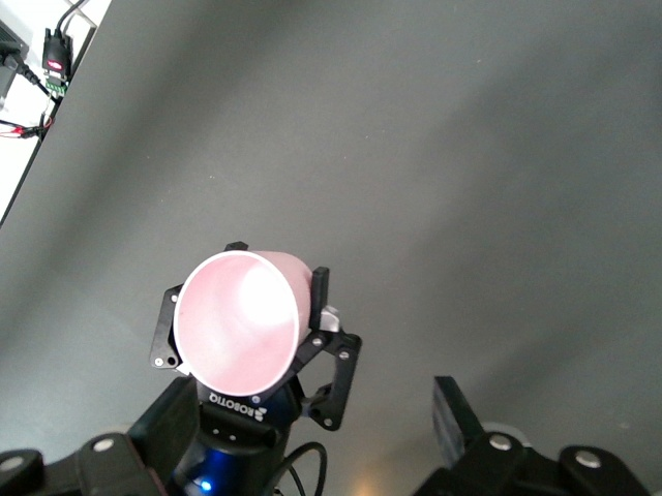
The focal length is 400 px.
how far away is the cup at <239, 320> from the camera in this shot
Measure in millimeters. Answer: Around 255mm.
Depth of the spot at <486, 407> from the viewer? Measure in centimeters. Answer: Around 69.4cm.
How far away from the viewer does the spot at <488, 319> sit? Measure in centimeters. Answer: Around 62.8cm.
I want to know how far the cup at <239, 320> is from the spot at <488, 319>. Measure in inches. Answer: Around 19.1in.
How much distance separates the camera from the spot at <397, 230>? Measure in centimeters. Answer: Around 59.6cm.
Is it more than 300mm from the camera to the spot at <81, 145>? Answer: Yes.
